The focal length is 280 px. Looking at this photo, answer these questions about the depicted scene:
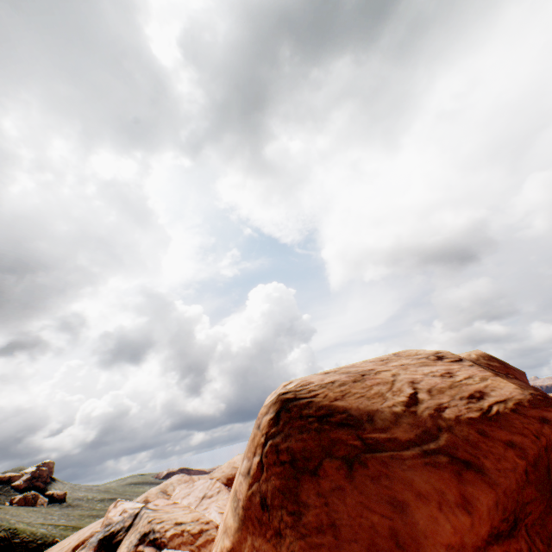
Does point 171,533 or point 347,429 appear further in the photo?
point 171,533

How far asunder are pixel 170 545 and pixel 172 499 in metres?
9.42

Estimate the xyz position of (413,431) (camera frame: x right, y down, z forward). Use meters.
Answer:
(3.47, 3.93, 6.96)

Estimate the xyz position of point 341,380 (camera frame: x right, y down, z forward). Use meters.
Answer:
(2.23, 3.58, 9.44)

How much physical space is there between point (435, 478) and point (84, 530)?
36738 mm

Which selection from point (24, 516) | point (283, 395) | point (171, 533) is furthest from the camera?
point (24, 516)

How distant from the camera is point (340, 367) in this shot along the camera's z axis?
1241cm

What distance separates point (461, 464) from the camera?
616 centimetres

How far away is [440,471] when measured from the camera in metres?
6.09

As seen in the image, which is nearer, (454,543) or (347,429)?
(454,543)

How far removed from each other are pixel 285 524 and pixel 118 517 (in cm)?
1786

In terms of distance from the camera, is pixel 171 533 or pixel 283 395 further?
pixel 171 533

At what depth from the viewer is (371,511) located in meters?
5.93

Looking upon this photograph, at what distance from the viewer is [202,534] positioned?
14.4 metres

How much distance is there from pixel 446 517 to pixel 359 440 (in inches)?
80.9

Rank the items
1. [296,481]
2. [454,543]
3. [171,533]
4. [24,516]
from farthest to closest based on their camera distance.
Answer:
[24,516] → [171,533] → [296,481] → [454,543]

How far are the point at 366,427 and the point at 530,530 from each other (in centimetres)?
405

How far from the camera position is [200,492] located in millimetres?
21062

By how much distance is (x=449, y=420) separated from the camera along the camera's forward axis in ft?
23.3

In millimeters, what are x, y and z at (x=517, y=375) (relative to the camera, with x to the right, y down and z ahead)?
(13224, 5465, 15141)

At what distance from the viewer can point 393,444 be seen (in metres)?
6.74

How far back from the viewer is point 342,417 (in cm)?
758

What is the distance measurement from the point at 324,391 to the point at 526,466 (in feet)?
15.9
